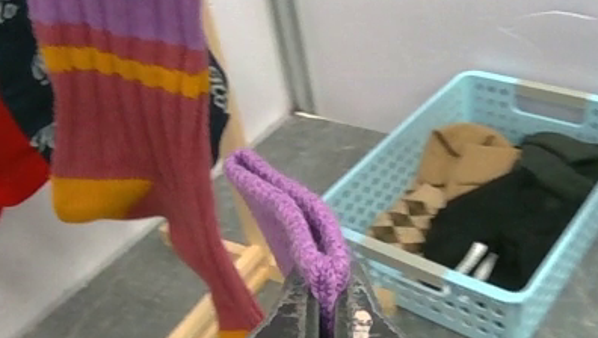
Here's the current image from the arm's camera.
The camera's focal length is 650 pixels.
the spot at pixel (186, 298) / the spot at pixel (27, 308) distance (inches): 6.2
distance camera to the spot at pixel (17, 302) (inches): 25.4
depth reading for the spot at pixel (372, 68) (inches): 32.5
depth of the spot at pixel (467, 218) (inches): 23.5
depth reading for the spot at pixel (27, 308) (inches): 25.8
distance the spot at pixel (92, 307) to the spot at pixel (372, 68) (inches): 17.0
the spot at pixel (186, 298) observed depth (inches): 25.2
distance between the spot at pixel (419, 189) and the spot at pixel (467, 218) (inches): 3.9
